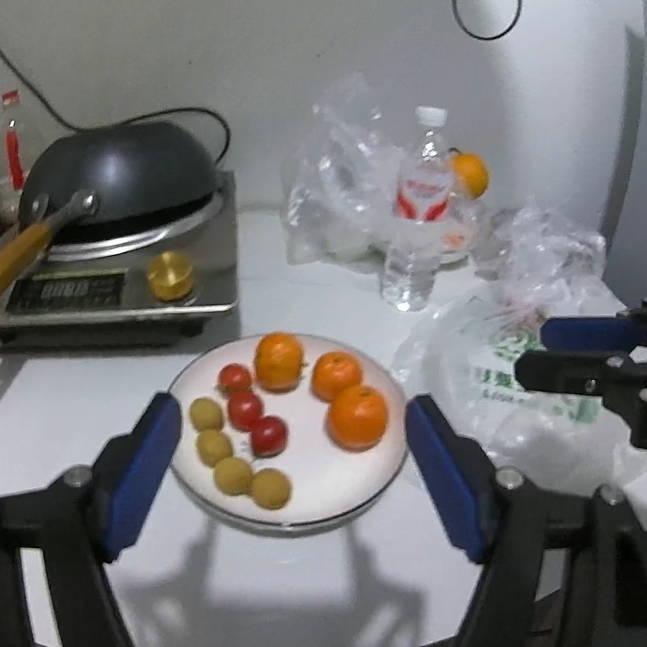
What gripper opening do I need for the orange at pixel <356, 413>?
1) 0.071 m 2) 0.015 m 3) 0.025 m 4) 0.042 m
4)
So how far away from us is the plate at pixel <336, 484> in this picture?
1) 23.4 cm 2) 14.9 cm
1)
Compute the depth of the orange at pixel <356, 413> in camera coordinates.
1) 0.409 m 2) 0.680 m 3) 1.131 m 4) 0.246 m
4)
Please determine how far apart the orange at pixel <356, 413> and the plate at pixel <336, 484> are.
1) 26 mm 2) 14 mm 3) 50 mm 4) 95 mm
3)
